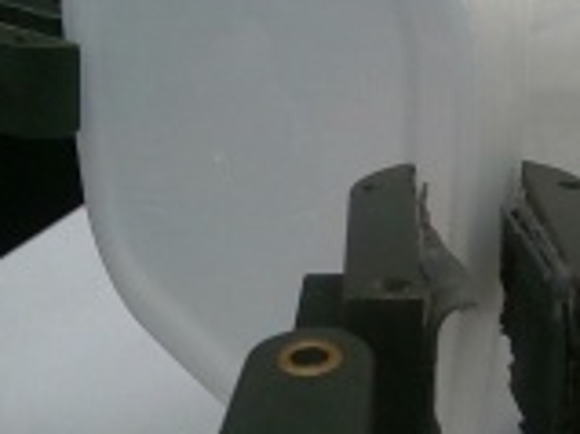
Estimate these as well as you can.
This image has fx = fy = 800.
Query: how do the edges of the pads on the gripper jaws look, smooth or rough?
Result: rough, ragged and torn
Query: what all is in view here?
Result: A translucent whitish container with rounded corners on a pale surface, and dark gripper parts around it.
Query: Depth of point (330, 406) from the viewer? Measure in inches.
Result: 2.5 inches.
Query: What's the camera depth reading for point (384, 187)? Measure in inches.
Result: 4.2 inches.
Query: Is it point (1, 344) or the container located at (264, 78) that's closer to the camera?
Result: The container located at (264, 78).
Query: How far from the camera would you say point (381, 89) is? Measure in inches.
Result: 4.8 inches.
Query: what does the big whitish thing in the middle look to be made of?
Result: translucent plastic
